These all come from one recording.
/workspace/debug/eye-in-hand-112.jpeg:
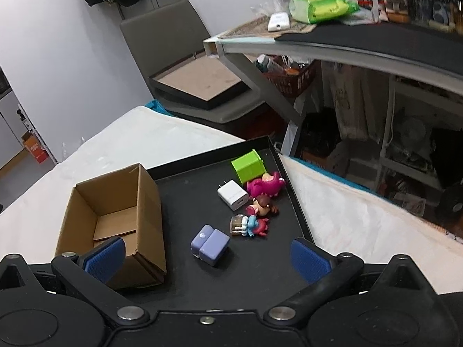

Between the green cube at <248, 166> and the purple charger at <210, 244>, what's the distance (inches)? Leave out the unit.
6.1
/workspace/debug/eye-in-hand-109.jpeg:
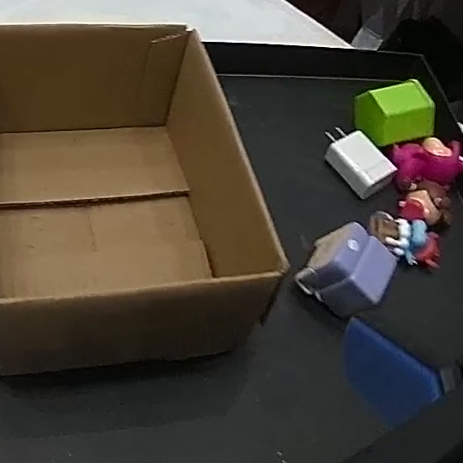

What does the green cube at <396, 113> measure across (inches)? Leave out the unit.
1.8
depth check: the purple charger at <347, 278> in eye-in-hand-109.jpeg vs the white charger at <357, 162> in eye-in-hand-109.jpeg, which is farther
white charger
